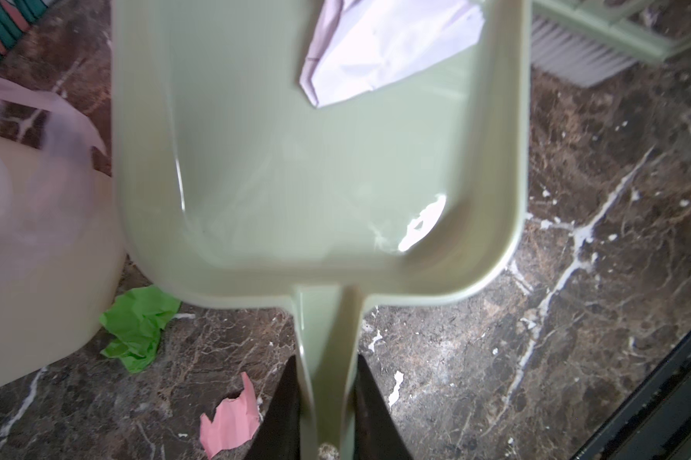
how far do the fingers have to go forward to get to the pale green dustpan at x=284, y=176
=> Approx. 3.3 cm.
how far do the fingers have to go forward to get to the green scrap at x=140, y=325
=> Approx. 12.8 cm.
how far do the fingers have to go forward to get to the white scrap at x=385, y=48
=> Approx. 4.9 cm.
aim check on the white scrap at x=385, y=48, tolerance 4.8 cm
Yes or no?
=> no
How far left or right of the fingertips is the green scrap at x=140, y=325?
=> About 18.2 cm to the left, I think.
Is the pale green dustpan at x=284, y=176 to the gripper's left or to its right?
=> Looks like left.
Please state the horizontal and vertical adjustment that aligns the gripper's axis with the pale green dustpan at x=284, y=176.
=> Move 1.5 cm to the left and 5.8 cm up.
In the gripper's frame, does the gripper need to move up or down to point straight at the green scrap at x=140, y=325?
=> To aim directly at the green scrap at x=140, y=325, the end effector must shift, in its own frame, down.
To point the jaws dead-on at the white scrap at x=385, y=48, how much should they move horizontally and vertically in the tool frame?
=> The in-plane displacement from the gripper axis to the white scrap at x=385, y=48 amounts to 2.2 cm to the right and 9.7 cm up.
